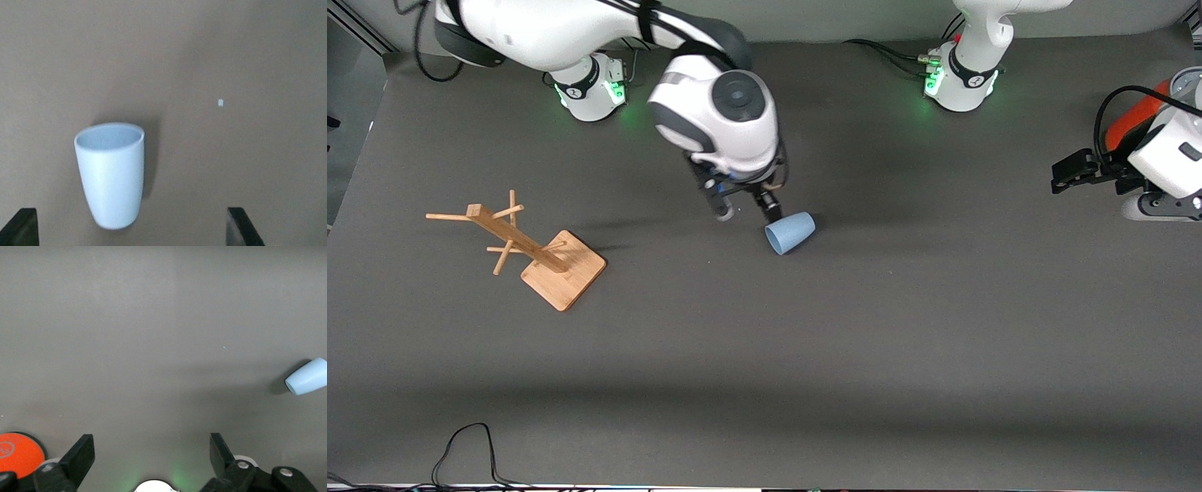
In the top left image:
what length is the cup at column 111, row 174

My estimate is 130mm.

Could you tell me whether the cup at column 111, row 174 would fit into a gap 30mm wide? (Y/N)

N

